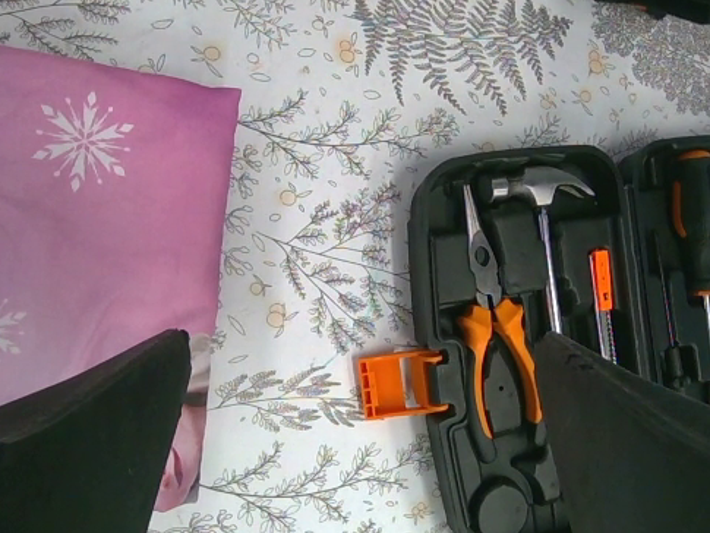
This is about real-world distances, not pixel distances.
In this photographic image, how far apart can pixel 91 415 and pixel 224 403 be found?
0.734ft

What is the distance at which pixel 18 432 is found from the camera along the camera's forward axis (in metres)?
0.082

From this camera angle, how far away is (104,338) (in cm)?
26.5

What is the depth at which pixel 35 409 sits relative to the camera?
0.093m

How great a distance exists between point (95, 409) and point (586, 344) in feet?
1.072

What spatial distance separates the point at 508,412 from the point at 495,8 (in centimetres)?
26.1

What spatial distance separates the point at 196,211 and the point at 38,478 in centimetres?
20.8

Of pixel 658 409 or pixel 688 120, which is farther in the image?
pixel 688 120

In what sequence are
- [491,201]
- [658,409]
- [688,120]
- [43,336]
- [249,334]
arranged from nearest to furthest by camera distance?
[658,409]
[43,336]
[249,334]
[491,201]
[688,120]

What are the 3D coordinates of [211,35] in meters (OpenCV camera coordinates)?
(-0.080, -0.129, 0.320)

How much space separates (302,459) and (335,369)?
0.054 metres

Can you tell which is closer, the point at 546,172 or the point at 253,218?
the point at 253,218

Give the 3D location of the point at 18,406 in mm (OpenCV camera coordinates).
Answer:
(-56, 23, 95)

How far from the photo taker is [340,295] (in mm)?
336

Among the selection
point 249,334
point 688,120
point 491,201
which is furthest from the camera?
point 688,120

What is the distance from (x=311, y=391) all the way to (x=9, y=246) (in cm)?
16.8

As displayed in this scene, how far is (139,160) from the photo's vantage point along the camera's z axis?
26.8 centimetres

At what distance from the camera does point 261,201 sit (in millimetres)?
324

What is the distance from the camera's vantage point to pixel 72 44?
299 mm

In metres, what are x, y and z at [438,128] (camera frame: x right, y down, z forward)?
(0.053, -0.087, 0.357)

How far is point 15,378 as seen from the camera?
25.5 cm

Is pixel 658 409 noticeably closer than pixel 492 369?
Yes

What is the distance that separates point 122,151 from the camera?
265mm
